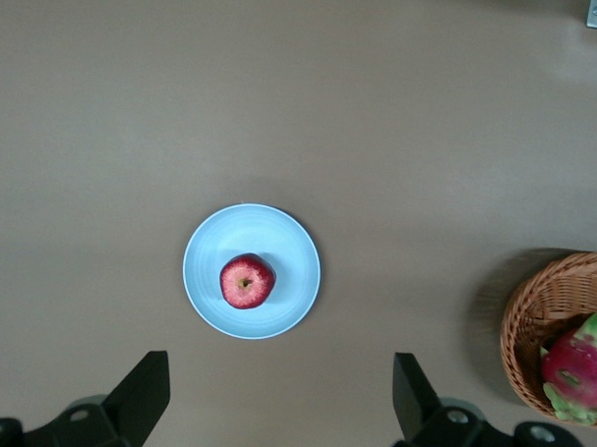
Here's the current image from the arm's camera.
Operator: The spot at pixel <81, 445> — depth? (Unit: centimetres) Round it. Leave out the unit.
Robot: 9
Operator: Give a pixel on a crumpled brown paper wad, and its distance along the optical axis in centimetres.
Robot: No crumpled brown paper wad in view
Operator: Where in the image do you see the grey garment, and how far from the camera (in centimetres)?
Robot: No grey garment in view
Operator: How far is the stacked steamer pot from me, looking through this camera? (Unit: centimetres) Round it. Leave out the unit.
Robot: Stacked steamer pot not visible
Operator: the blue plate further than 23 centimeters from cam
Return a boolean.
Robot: True
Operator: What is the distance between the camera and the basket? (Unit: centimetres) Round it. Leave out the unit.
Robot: 55
